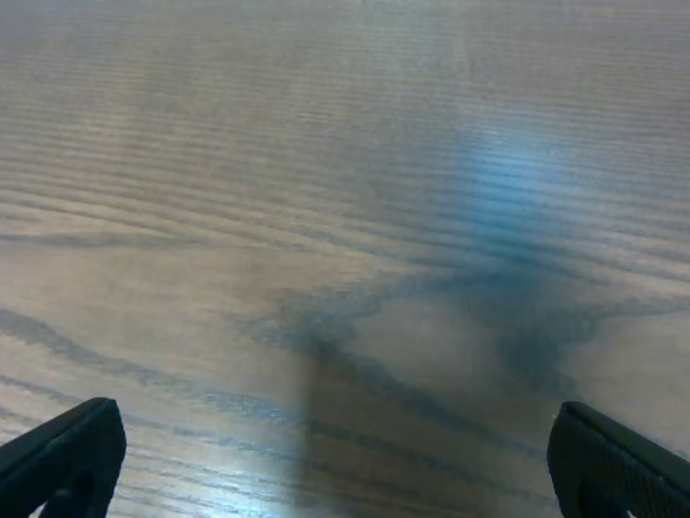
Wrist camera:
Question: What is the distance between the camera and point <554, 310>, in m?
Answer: 0.203 m

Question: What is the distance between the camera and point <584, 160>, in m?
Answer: 0.231 m

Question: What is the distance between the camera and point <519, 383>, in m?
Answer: 0.193 m

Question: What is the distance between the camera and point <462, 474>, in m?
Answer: 0.181 m

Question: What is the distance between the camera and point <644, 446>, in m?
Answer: 0.073 m

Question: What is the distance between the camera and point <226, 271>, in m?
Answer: 0.223 m

